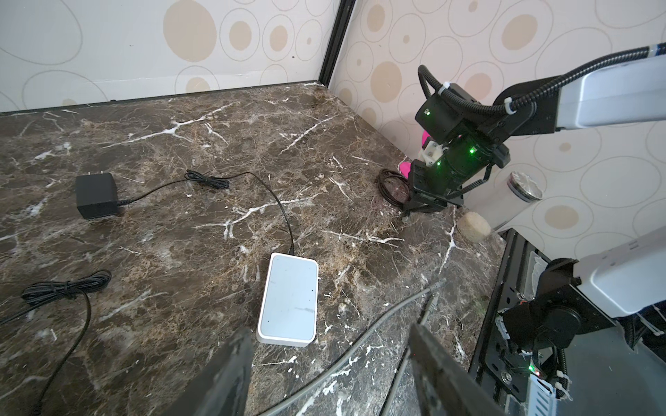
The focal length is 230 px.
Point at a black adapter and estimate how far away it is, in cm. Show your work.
Position in the image: (95, 187)
Edges: (94, 174), (99, 217)
Span in pixels = sqrt((99 - 94)**2 + (217 - 174)**2) = 43 px
Real span ~ 5.4 cm
Distance from the camera = focal length * real span / span in pixels = 230 * 5.4 / 43 = 28.9 cm
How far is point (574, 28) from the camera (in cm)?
44.2
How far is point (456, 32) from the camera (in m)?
0.556
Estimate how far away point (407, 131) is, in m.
0.718
